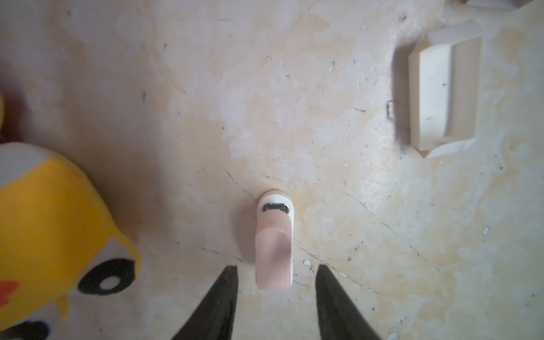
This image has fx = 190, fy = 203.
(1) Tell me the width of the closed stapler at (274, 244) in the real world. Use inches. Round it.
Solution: About 1 in.
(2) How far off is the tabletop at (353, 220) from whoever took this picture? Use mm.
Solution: About 152 mm.
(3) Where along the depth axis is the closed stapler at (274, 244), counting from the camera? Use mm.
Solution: About 112 mm.
